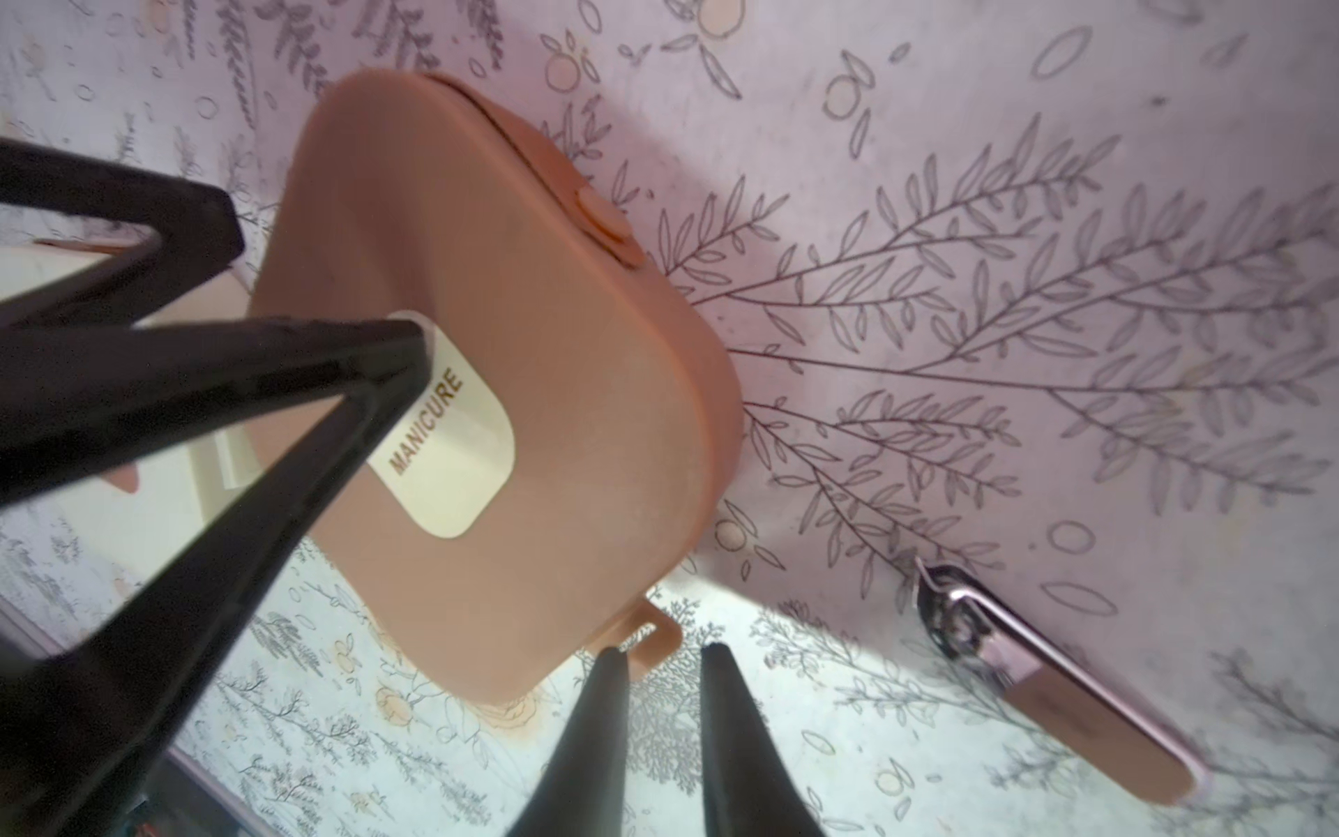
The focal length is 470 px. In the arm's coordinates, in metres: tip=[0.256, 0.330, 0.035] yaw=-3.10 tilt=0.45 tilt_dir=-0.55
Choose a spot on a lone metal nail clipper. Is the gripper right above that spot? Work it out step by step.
Lone metal nail clipper: pixel (1016, 653)
Going straight down, the gripper lands at: (680, 649)
Gap right in the picture ≈ 0.061 m
Gap up in the picture ≈ 0.014 m
Picture right, in the arm's axes = (cos(yaw), sin(yaw)) = (cos(-3.10), sin(-3.10)) = (-0.999, -0.042)
Picture up, in the arm's axes = (-sin(yaw), cos(yaw)) = (0.042, -0.999)
Move = gap right × picture right + gap up × picture up = 0.061 × (-0.999, -0.042) + 0.014 × (0.042, -0.999) = (-0.060, -0.017) m
Target = tip + move = (0.256, 0.330) + (-0.060, -0.017) = (0.196, 0.313) m
Distance to move = √((-0.060)² + (-0.017)²) = 0.062 m
Lined up (within 0.02 m)? 0.062 ≥ 0.02, so no
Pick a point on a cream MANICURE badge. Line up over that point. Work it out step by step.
Cream MANICURE badge: pixel (448, 448)
Going straight down, the gripper lands at: (680, 649)
Gap right in the picture ≈ -0.046 m
Gap up in the picture ≈ 0.042 m
Picture right, in the arm's axes = (cos(yaw), sin(yaw)) = (cos(-3.10), sin(-3.10)) = (-0.999, -0.042)
Picture up, in the arm's axes = (-sin(yaw), cos(yaw)) = (0.042, -0.999)
Move = gap right × picture right + gap up × picture up = -0.046 × (-0.999, -0.042) + 0.042 × (0.042, -0.999) = (0.048, -0.040) m
Target = tip + move = (0.256, 0.330) + (0.048, -0.040) = (0.304, 0.290) m
Distance to move = √(0.048² + (-0.040)²) = 0.062 m
Lined up to begin with (within 0.02 m)? 0.062 ≥ 0.02, so no
